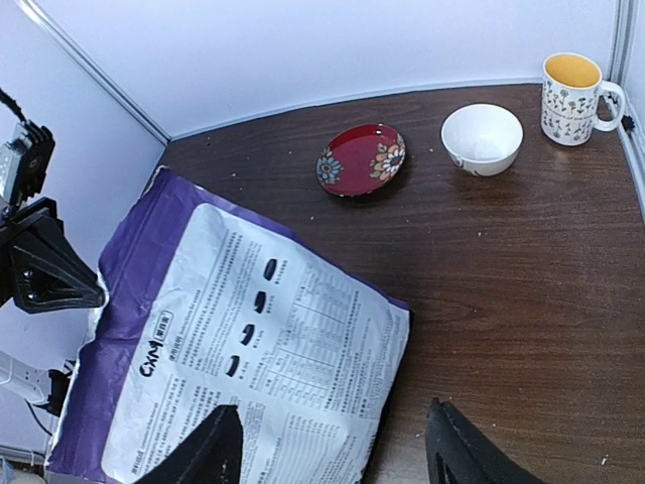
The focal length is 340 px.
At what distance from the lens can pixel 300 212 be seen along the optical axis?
57.9cm

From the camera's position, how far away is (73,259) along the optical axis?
0.202 metres

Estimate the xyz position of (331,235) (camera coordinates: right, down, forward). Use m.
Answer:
(0.005, -0.006, 0.530)

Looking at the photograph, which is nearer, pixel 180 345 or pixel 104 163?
pixel 180 345

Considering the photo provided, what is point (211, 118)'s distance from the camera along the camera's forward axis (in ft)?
2.820

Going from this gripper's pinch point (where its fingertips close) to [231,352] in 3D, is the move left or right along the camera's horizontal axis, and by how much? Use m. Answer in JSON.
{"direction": "left", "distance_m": 0.076}

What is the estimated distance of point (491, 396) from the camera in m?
0.332

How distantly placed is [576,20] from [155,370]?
0.740 m

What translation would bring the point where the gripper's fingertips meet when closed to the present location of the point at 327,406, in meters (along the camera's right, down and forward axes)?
(-0.002, 0.097, 0.192)

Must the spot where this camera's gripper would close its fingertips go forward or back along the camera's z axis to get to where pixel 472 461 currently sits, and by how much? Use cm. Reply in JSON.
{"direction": "back", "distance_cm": 3.1}

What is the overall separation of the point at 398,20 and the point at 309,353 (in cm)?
55.5

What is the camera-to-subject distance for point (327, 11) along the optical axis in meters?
0.528

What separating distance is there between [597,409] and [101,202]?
3.635 feet

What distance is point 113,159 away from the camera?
32.61 inches

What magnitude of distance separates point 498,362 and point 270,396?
0.263 metres

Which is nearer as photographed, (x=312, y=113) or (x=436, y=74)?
(x=436, y=74)

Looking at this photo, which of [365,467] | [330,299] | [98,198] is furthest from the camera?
[98,198]

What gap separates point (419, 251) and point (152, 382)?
364 mm

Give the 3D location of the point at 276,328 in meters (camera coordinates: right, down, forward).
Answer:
(-0.042, 0.073, 0.272)

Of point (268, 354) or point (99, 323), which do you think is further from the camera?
point (268, 354)

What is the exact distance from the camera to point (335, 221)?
54.0 cm

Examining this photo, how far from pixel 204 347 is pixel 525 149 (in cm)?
50.6

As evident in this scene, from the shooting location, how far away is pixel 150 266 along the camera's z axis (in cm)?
22.8

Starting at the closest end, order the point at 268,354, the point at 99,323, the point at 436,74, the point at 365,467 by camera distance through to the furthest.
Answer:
1. the point at 99,323
2. the point at 268,354
3. the point at 365,467
4. the point at 436,74

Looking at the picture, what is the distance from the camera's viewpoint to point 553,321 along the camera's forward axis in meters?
0.339

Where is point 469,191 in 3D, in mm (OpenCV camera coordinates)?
(207, -70, 468)

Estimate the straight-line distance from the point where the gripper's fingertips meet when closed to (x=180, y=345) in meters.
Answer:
0.177
